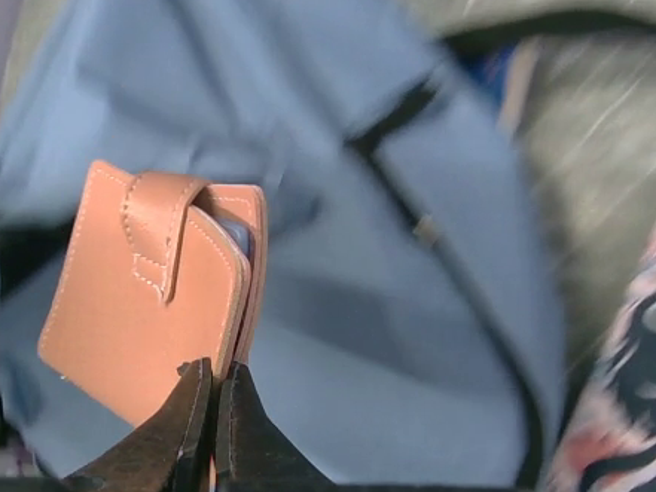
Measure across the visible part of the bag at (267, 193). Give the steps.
True size ≈ 28.8 cm
Endpoints: (1, 125), (547, 265)
Size in pixels = √((547 − 1)² + (265 − 125)²) = 564 px
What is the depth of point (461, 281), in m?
0.257
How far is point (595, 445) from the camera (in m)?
0.265
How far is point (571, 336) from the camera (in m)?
0.294
